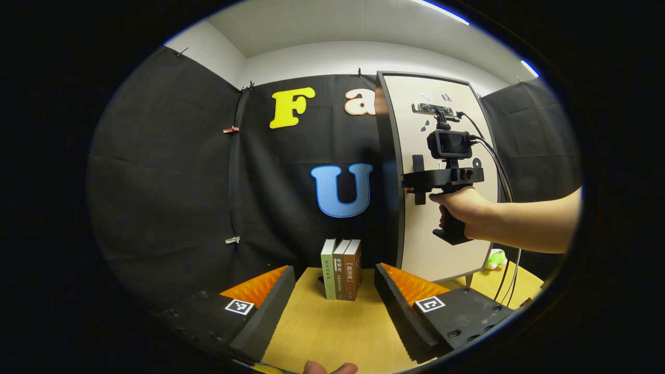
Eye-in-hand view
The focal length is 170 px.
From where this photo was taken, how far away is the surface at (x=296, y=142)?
887 millimeters

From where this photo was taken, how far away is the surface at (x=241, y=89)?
889 millimeters

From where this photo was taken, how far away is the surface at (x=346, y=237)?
889 millimeters

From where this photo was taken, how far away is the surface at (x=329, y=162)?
886 millimeters

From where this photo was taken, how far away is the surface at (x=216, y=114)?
691 millimeters

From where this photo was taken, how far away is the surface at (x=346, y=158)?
880 millimeters

